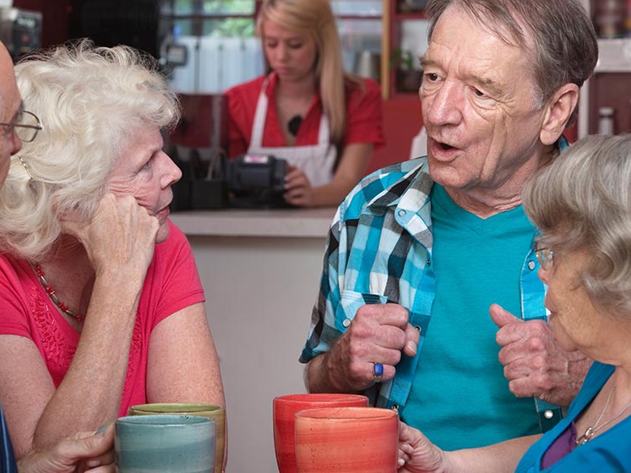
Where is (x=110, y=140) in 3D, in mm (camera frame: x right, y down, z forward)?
(-316, -148, 1547)

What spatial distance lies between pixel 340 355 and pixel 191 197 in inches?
83.9

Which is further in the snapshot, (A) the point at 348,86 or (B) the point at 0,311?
(A) the point at 348,86

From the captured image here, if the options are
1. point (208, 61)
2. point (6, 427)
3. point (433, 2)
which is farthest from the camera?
point (208, 61)

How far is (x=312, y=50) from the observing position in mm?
4144

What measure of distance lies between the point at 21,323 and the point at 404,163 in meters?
0.71

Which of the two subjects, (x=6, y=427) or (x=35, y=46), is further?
(x=35, y=46)

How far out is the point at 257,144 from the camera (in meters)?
4.34

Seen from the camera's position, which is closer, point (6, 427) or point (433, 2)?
point (6, 427)

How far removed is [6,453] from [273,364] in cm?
237

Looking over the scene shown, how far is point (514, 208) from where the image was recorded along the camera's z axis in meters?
1.64

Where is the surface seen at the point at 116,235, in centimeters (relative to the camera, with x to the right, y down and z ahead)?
(-30, 0, 153)

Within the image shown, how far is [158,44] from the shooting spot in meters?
4.25

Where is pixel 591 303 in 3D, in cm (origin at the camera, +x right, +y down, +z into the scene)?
(30, 7, 113)

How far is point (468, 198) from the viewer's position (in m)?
1.64

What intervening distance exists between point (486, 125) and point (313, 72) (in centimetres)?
271

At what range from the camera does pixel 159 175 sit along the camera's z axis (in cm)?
162

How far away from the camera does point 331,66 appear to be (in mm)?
4160

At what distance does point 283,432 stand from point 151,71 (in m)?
0.77

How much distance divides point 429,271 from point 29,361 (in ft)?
2.08

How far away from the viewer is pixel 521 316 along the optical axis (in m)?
1.56

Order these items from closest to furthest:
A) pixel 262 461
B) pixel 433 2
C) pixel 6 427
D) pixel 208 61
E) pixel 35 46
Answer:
pixel 6 427
pixel 433 2
pixel 262 461
pixel 35 46
pixel 208 61

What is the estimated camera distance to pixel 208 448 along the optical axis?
3.52 ft
